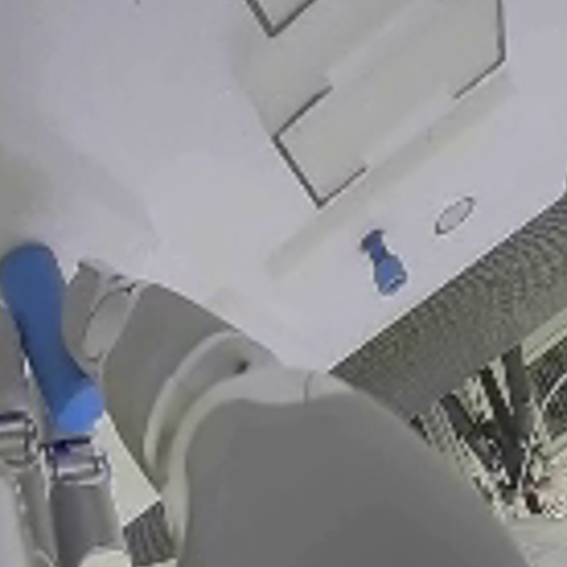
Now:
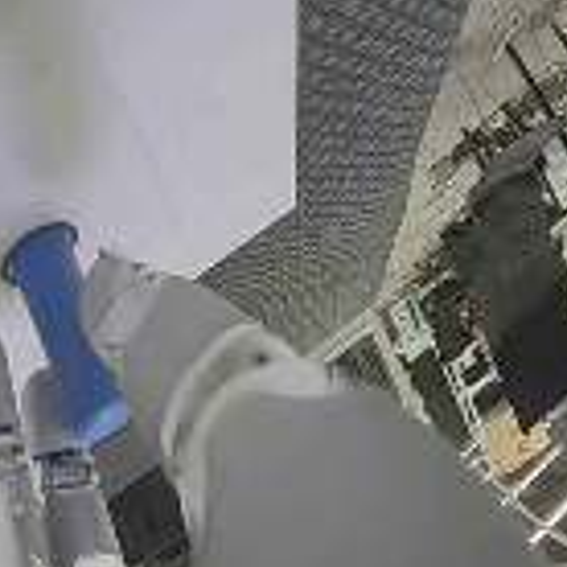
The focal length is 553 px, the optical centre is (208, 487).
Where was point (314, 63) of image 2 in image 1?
out of view
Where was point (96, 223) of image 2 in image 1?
[474, 194]
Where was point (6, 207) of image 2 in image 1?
[447, 179]
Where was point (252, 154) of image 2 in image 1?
[550, 156]
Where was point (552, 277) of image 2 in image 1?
out of view
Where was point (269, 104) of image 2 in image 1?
[564, 127]
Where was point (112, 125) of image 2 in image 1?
[500, 139]
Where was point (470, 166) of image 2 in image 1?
out of view
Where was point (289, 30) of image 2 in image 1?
out of view
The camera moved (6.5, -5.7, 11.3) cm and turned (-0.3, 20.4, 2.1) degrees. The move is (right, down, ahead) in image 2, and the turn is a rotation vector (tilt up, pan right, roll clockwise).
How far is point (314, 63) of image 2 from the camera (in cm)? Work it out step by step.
Same point in image 1: out of view, so can't triangulate
Depth ~ 14.2 cm
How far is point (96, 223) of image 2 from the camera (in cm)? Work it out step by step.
Same point in image 1: (474, 194)
Lens distortion: too large to triangulate
Depth ~ 14.5 cm
